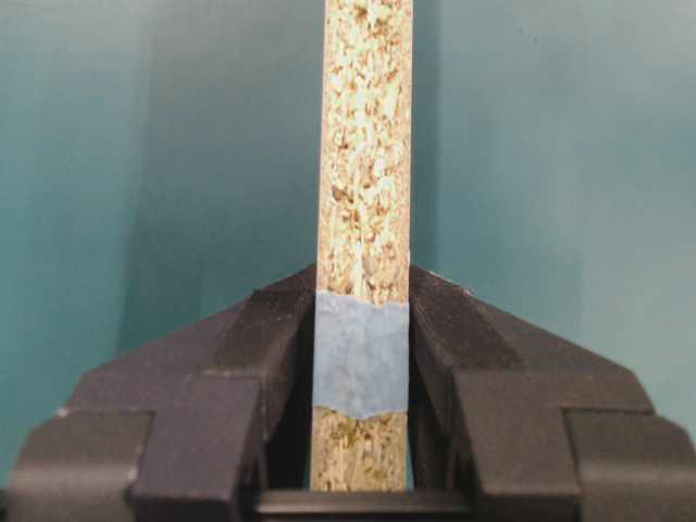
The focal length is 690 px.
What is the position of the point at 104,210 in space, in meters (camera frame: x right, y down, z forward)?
(-0.053, -0.011, 0.158)

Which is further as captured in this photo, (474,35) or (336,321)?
(474,35)

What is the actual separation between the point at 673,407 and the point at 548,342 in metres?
0.08

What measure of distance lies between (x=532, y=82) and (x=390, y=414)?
9.1cm

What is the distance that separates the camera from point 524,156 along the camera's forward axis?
165mm

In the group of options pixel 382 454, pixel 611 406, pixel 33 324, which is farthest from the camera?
pixel 33 324

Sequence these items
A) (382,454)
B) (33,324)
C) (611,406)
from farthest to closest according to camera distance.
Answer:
(33,324)
(382,454)
(611,406)

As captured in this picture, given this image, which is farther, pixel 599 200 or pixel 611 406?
pixel 599 200

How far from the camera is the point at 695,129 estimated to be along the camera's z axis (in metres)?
0.17

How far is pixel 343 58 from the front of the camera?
0.14 m

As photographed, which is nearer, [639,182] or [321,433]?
[321,433]

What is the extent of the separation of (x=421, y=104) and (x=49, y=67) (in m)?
0.09

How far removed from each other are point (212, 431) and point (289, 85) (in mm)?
108

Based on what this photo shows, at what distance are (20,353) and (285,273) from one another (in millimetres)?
61

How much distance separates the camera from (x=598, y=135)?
167 mm

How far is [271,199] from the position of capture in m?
0.16

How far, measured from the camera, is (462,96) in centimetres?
16.6

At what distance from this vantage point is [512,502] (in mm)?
66

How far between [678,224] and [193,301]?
116mm

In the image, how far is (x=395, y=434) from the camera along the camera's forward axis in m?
0.13

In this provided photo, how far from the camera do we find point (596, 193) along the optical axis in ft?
0.54

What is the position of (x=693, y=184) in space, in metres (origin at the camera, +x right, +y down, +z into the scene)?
(0.086, -0.018, 0.167)

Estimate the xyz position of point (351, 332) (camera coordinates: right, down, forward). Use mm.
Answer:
(3, 14, 128)
